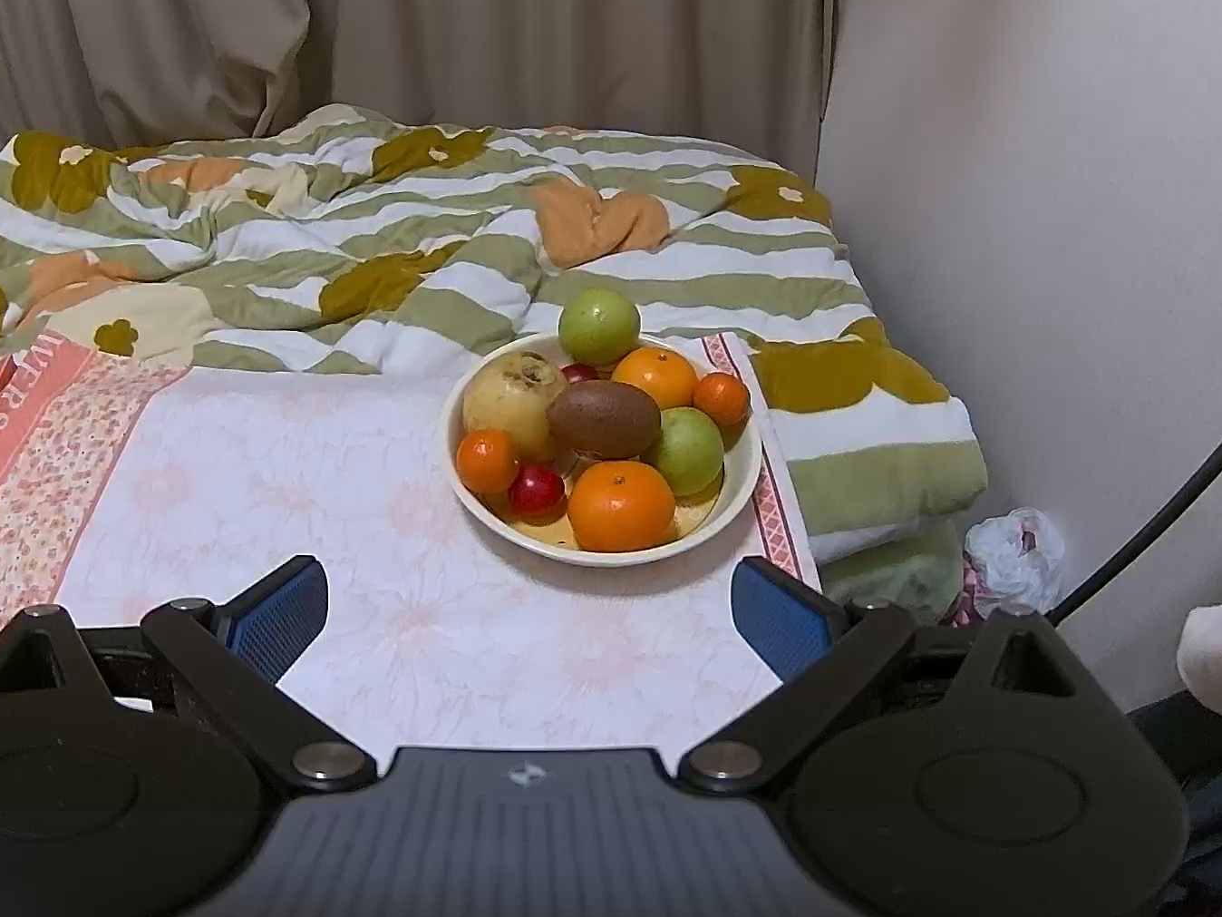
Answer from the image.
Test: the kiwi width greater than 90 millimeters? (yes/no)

no

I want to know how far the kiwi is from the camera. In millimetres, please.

approx. 372 millimeters

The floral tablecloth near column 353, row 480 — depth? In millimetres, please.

approx. 432 millimeters

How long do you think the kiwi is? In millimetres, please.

approx. 64 millimeters

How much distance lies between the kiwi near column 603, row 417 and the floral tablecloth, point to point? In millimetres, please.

approx. 171 millimeters

